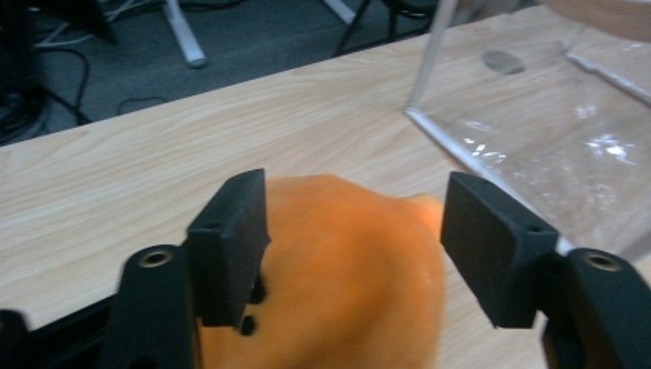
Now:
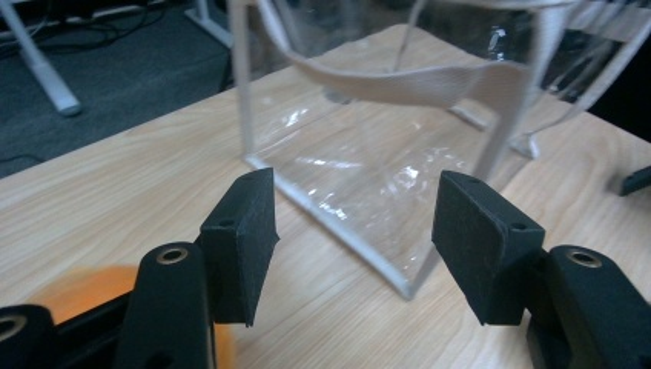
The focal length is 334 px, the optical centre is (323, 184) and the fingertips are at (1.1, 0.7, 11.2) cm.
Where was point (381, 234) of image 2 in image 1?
[562, 204]
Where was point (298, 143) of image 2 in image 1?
[461, 105]
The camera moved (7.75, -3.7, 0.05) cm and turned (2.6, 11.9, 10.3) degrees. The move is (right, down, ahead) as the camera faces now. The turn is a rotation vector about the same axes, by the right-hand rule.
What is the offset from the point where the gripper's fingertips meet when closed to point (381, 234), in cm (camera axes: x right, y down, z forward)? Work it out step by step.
Match in image 1: (562, 204)
Lens distortion: small
With the camera's turn undone = (562, 204) rotated by (-2.6, -11.9, -10.3) degrees = (471, 184)
Shift in x = 471 - 381 = 90 px
Pixels from centre = 471 - 323 = 148 px
Depth = (focal length × move right - pixels from centre × move ahead) / shift = (334 × 7.75 - 148 × 0.05) / 90 = (2588.5 - 7.4) / 90 = 2581.1 / 90 = 28.7 cm
Right of the camera = (x - centre x) × depth / focal length = (381 - 323) × 28.7 / 334 = 5.0 cm
Down from the camera = (y - centre y) × depth / focal length = (234 - 184) × 28.7 / 334 = 4.3 cm
Offset = (right, down, depth) - fingertips = (5.0, 4.3, 28.7) - (1.1, 0.7, 11.2) = (3.9, 3.6, 17.5) cm
If I closed now, would that point be between the fingertips? no
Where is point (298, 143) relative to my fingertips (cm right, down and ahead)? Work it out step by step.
Match in image 1: (461, 105)
Lens distortion: small
With the camera's turn undone = (461, 105) rotated by (-2.6, -11.9, -10.3) degrees = (371, 109)
Shift in x = 371 - 298 = 73 px
Pixels from centre = 371 - 323 = 48 px
Depth = (focal length × move right - pixels from centre × move ahead) / shift = (334 × 7.75 - 48 × 0.05) / 73 = (2588.5 - 2.4) / 73 = 2586.1 / 73 = 35.4 cm
Right of the camera = (x - centre x) × depth / focal length = (298 - 323) × 35.4 / 334 = -2.6 cm
Down from the camera = (y - centre y) × depth / focal length = (143 - 184) × 35.4 / 334 = -4.3 cm
Offset = (right, down, depth) - fingertips = (-2.6, -4.3, 35.4) - (1.1, 0.7, 11.2) = (-3.7, -5.0, 24.2) cm
If I closed now, would that point be between the fingertips? no
